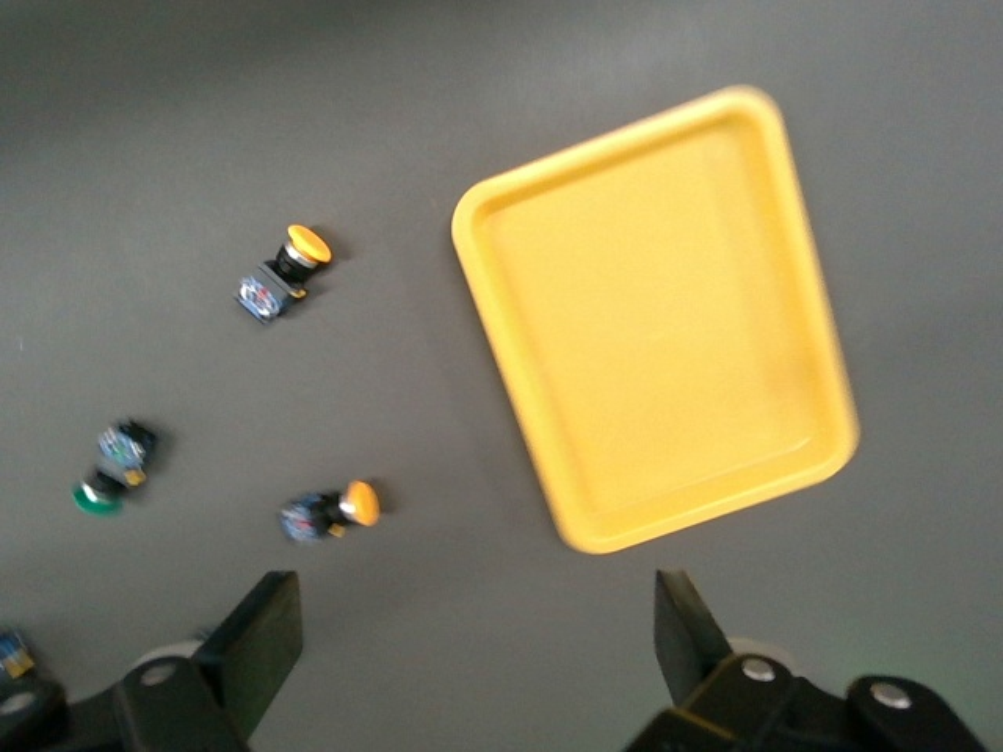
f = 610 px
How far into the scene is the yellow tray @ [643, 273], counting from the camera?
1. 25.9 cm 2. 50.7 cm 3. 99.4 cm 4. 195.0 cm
2.
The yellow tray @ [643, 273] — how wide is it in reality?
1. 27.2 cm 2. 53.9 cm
1.
